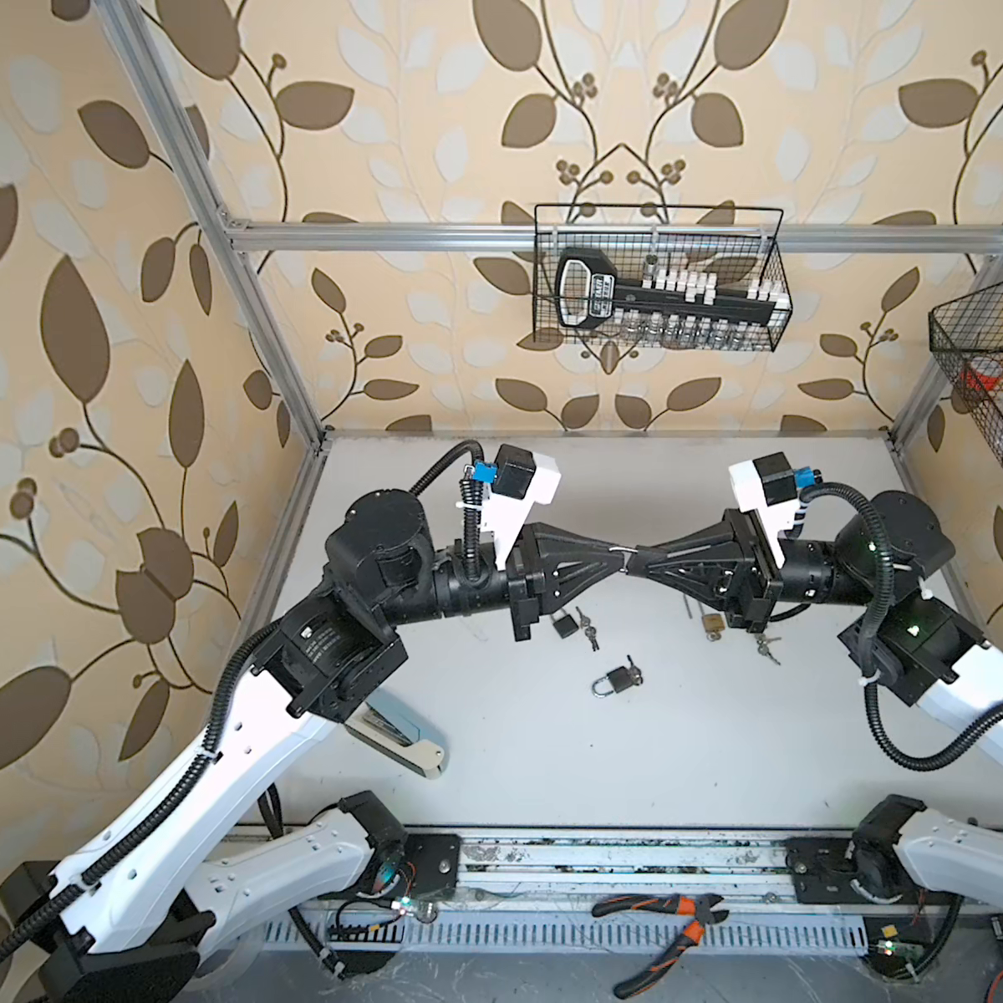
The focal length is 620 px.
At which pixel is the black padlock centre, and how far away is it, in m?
(623, 677), 0.906 m
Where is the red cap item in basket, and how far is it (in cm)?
(984, 371), 88.4 cm
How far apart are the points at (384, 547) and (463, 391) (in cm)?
81.9
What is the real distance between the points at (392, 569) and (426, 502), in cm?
5.3
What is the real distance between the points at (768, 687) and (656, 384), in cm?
57.6
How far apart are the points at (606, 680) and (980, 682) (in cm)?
52.3
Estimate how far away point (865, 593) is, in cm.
53.1
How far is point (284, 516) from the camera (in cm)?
117.5
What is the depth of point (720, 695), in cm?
90.8
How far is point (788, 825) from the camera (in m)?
0.79
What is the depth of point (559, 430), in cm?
127.1
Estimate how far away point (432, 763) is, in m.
0.81
